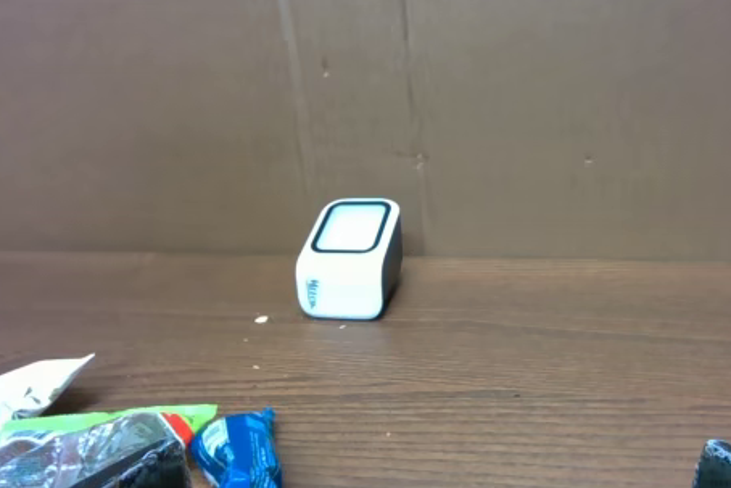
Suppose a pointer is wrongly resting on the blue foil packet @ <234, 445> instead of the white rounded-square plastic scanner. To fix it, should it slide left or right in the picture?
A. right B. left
A
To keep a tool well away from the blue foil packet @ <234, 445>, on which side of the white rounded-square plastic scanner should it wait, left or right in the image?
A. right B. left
A
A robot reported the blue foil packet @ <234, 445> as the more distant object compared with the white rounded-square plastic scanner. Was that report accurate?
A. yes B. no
B
